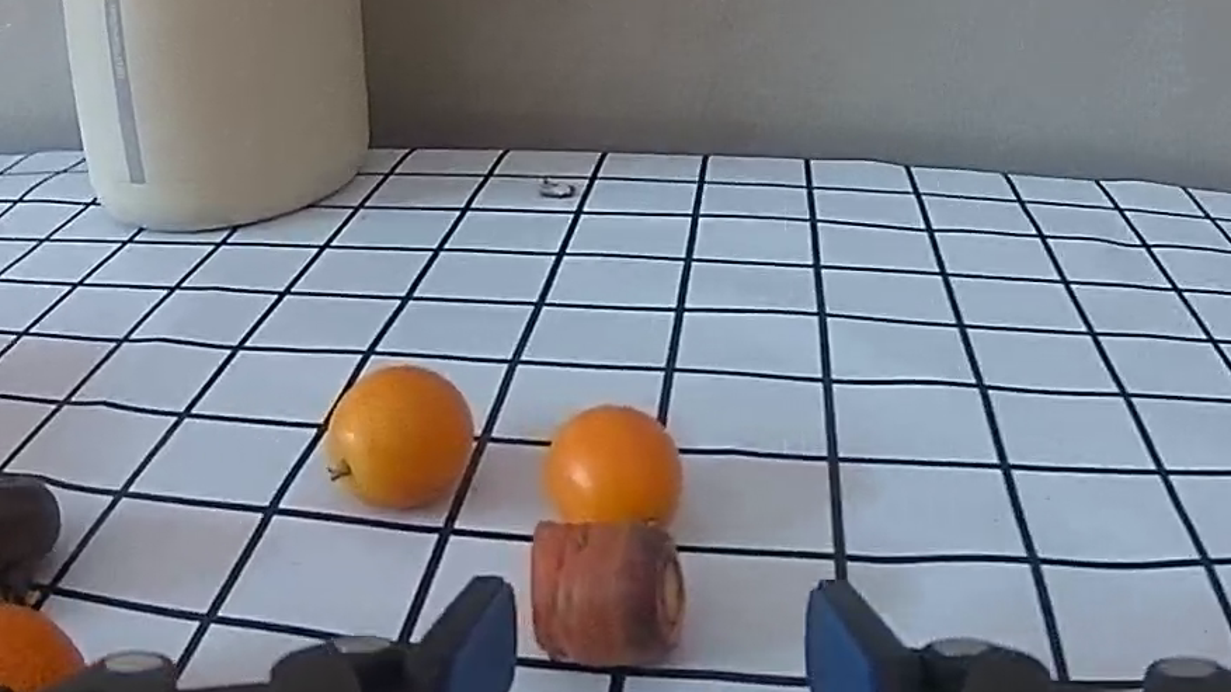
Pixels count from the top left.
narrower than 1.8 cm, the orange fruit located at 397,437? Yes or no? no
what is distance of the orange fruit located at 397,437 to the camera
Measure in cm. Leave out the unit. 24.1
